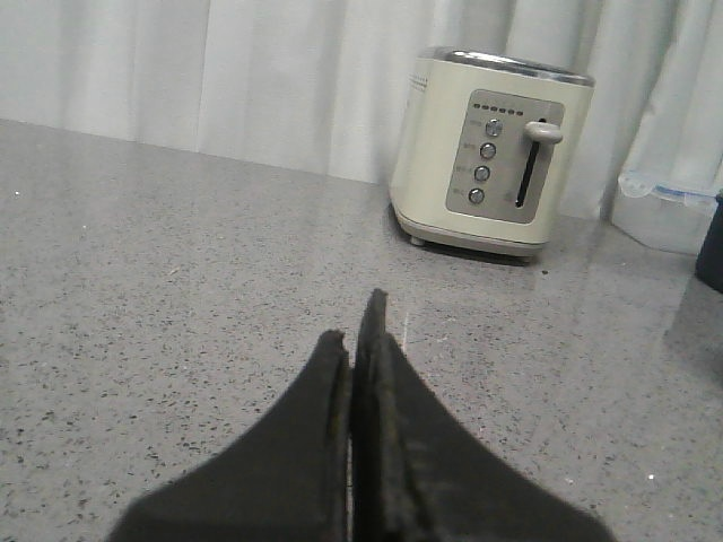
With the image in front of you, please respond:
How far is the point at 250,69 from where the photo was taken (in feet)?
2.363

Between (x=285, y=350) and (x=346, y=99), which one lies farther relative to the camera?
(x=346, y=99)

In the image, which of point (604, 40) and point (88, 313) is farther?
point (604, 40)

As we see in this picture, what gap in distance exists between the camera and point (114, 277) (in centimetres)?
36.6

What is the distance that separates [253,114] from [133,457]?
583 mm

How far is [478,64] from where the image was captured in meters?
0.462

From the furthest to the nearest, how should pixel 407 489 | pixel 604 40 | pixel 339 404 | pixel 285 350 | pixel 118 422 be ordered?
pixel 604 40, pixel 285 350, pixel 118 422, pixel 339 404, pixel 407 489

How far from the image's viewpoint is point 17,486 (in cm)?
19.9

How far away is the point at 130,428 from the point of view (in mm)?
236

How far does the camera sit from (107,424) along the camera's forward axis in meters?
0.237

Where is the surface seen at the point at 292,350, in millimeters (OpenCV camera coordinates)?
(-40, 60, 316)

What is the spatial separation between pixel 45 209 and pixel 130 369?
0.843 feet

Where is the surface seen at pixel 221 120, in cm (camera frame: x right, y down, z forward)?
(-18.8, -16.8, 74.3)

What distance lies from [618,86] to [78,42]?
691 mm

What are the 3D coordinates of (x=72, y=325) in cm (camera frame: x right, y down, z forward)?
(-15.7, 4.3, 30.4)

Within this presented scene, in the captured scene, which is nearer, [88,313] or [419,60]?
[88,313]

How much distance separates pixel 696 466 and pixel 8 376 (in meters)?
0.331

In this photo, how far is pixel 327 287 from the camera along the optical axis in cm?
40.7

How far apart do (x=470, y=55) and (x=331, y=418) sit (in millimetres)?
436

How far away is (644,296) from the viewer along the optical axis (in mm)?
504

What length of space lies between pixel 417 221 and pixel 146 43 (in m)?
0.449

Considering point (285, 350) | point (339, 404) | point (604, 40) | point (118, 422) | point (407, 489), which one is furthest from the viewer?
point (604, 40)

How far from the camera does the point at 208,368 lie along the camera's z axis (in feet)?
0.938
